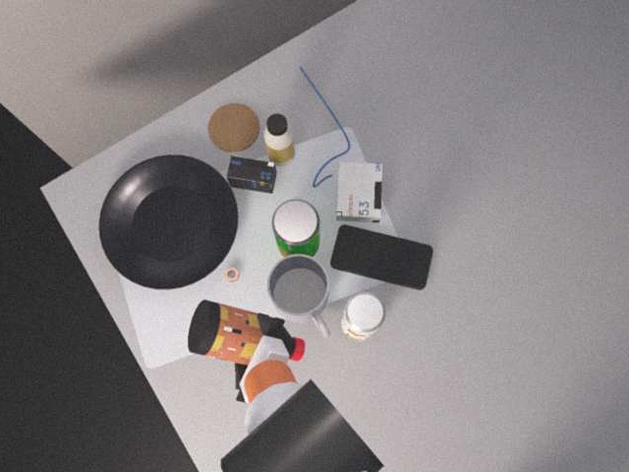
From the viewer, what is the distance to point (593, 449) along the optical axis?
2.773ft

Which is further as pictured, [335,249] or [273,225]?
[335,249]

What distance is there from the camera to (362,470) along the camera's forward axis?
521 millimetres

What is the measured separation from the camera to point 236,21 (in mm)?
1314

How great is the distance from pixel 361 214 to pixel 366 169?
0.242 feet

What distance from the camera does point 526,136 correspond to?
966 millimetres

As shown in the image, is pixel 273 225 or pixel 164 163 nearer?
pixel 273 225

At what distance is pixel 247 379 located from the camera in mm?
649

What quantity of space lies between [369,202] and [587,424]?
1.463ft

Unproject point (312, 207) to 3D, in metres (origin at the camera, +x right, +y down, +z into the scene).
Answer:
(-0.003, -0.038, 0.809)

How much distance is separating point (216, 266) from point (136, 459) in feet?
3.423

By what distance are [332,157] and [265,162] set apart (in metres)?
0.116

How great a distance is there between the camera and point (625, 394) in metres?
0.864

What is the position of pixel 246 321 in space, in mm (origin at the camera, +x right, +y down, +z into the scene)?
(-83, 103, 713)

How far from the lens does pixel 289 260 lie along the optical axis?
2.756 ft

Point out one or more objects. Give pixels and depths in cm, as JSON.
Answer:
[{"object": "box", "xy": [359, 192], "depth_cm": 91.3}, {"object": "plate", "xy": [168, 221], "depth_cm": 92.8}, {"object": "phone", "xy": [381, 257], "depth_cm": 90.7}, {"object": "can", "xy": [296, 228], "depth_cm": 80.2}]

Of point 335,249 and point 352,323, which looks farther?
point 335,249

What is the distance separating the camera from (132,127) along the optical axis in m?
1.430
